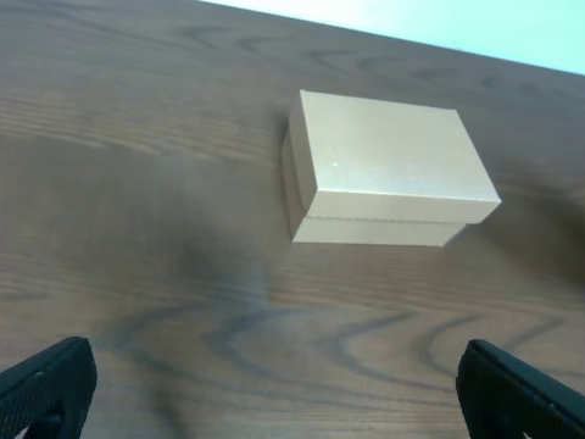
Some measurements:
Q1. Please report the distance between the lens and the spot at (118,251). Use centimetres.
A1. Its depth is about 38.3 centimetres.

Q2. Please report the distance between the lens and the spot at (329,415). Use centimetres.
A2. Its depth is about 35.1 centimetres.

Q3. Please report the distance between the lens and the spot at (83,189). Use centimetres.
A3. Its depth is about 40.9 centimetres.

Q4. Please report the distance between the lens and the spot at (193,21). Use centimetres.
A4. Its depth is about 61.5 centimetres.

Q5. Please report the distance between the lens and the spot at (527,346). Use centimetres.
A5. Its depth is about 44.0 centimetres.

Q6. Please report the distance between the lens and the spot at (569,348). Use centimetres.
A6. Its depth is about 45.4 centimetres.

